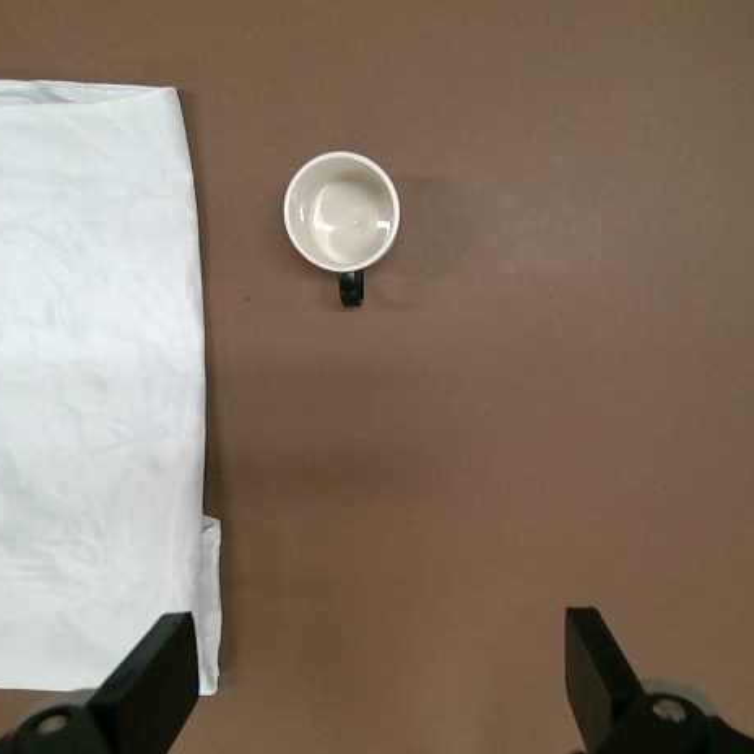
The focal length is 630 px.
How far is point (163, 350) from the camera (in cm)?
61.1
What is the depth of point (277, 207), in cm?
59.6
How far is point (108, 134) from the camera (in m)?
0.58
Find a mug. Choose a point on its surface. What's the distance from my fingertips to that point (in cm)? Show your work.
Where the fingertips would meet: pixel (381, 621), depth ≈ 16.4 cm
Mug: pixel (342, 210), depth ≈ 58.5 cm
Forward = object depth - fingertip depth = 58.5 - 16.4 = 42.1 cm
Right of the fingertips ≈ -6.5 cm
Down from the fingertips ≈ -22.9 cm
Total distance = √(forward² + right² + down²) = √(42.1² + (-6.5)² + (-22.9)²) = 48.4 cm
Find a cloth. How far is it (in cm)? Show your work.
Location: (47, 374)
Edge pixels: (60, 83), (60, 689)
Size in pixels = 689 - 83 = 606 px
True size ≈ 60.4 cm
Depth = focal length × true size / size in pixels = 630 × 60.4 / 606 = 62.8 cm
